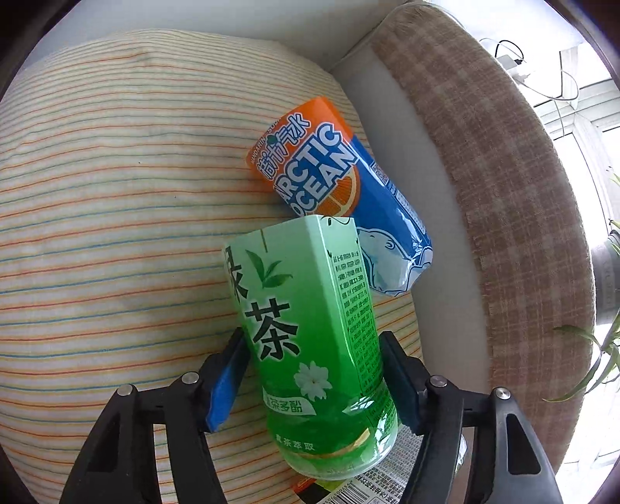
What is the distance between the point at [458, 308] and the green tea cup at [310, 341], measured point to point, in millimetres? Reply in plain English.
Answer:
The green tea cup at [310, 341] lies at a distance from the point at [458, 308] of about 226 mm.
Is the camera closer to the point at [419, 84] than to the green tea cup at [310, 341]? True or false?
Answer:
False.
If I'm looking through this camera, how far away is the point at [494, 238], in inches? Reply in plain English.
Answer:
The distance from the camera to the point at [494, 238] is 7.3 in.
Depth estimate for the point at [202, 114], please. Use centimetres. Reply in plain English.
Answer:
The point at [202, 114] appears at a camera distance of 13.7 cm.
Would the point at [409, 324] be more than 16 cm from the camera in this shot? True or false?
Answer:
True.
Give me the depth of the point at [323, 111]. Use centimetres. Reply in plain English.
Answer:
The point at [323, 111] lies at roughly 10.4 cm from the camera.
